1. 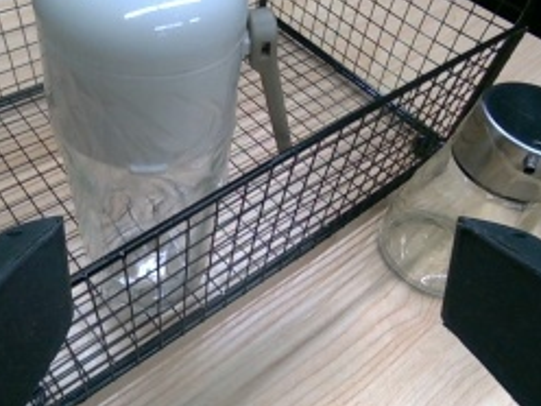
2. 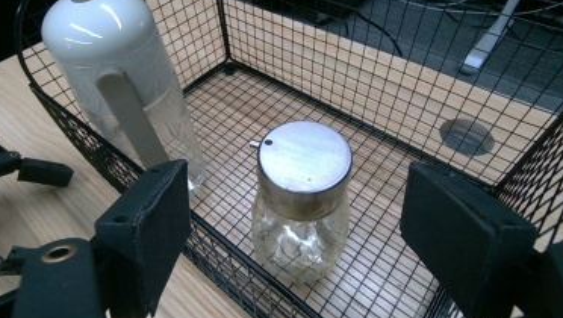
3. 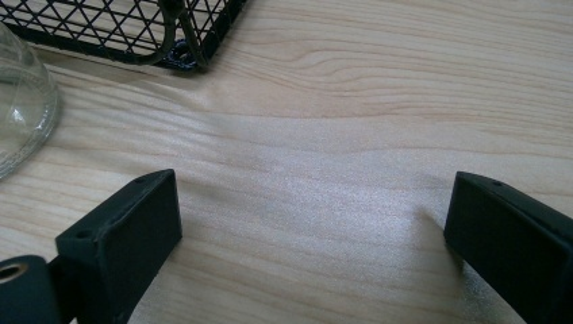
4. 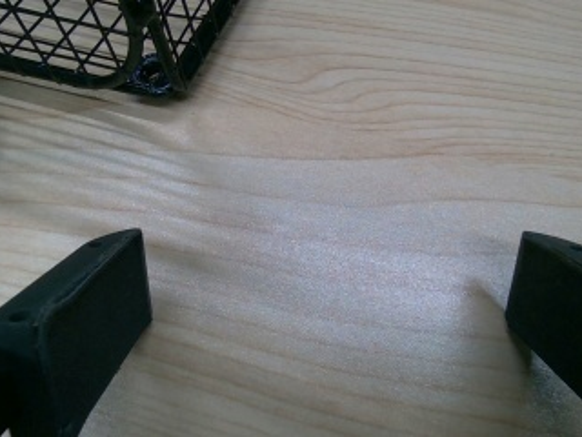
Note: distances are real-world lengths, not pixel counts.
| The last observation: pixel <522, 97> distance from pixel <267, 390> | 12.2 cm |
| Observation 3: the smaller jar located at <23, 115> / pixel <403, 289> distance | 14.7 cm |
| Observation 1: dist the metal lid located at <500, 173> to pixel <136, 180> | 15.4 cm |
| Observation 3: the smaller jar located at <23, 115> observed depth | 10.9 cm |
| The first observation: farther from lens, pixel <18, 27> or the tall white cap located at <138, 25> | pixel <18, 27> |
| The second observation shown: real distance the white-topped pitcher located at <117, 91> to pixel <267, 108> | 20.7 cm |
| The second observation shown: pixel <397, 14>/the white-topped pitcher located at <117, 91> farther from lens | pixel <397, 14> |
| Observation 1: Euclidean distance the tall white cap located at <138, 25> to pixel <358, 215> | 21.2 cm |
